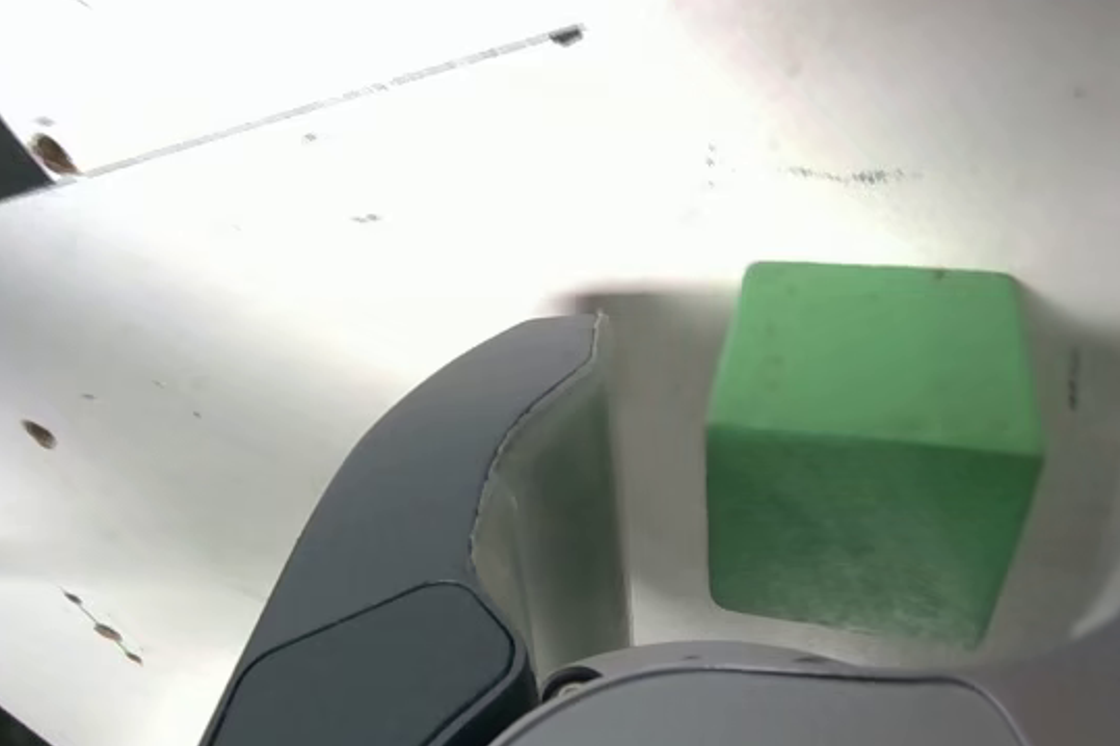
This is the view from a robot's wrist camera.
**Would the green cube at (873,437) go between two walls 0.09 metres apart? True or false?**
true

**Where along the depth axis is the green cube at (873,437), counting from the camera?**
The range from the camera to the green cube at (873,437) is 10.0 centimetres.

